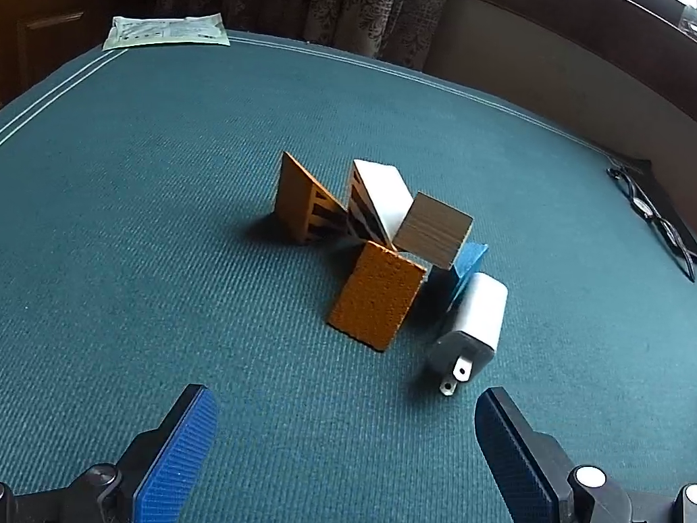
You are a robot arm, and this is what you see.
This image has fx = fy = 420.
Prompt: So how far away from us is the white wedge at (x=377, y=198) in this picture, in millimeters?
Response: ~200 mm.

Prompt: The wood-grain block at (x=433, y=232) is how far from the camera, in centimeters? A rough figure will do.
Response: ~19 cm.

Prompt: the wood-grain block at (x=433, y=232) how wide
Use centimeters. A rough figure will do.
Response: ~3 cm.

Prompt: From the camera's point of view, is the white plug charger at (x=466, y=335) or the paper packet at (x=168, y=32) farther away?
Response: The paper packet.

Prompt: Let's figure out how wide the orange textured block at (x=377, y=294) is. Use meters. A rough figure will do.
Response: ~0.03 m.

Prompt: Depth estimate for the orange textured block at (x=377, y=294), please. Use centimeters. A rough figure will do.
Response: ~18 cm.

